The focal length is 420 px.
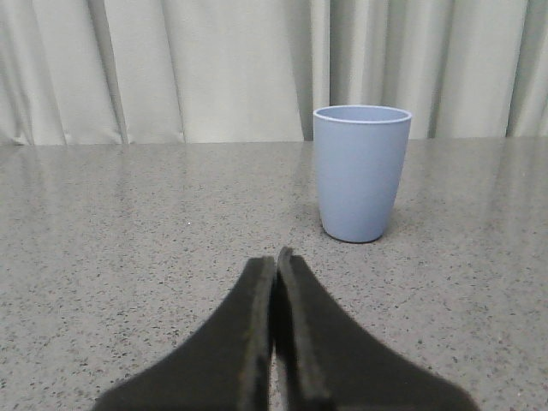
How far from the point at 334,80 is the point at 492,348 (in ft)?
1.738

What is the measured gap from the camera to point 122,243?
0.353m

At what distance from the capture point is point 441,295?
286mm

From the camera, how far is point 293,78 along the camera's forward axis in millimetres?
666

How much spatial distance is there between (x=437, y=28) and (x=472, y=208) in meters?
0.363

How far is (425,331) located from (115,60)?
1.840 ft

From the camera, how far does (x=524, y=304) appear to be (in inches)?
10.90

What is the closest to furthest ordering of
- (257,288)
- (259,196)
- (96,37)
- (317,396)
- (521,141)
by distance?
(317,396), (257,288), (259,196), (96,37), (521,141)

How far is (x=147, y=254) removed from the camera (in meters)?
0.335

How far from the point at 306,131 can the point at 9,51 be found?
0.461 meters

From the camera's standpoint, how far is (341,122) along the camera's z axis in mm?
311

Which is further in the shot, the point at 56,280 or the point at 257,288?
the point at 56,280

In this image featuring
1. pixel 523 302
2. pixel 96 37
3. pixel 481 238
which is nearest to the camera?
pixel 523 302

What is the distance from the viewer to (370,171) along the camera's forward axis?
12.68 inches

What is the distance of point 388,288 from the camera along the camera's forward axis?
29.2 cm

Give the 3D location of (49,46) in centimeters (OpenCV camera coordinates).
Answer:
(-32.3, -20.0, 60.7)

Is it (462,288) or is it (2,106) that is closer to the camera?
(462,288)

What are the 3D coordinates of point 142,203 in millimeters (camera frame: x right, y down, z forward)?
(-137, 18, 437)

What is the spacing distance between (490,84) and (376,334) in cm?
60.3

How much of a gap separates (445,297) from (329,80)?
18.61 inches

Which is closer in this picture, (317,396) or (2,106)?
(317,396)

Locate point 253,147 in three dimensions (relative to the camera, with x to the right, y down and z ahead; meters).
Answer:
(-0.033, -0.061, 0.658)

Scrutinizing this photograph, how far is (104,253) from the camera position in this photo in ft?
1.107
